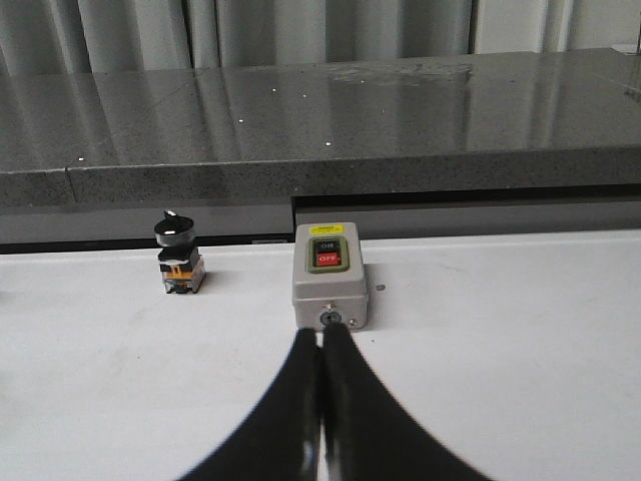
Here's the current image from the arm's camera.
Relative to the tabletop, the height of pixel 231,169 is 9.0 cm.
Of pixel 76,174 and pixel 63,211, pixel 76,174 is higher.
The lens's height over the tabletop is 25.8 cm.
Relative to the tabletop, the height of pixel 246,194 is 6.2 cm.
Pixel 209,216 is 3.2 cm above the tabletop.
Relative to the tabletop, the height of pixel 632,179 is 6.2 cm.
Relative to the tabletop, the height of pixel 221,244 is 0.0 cm.
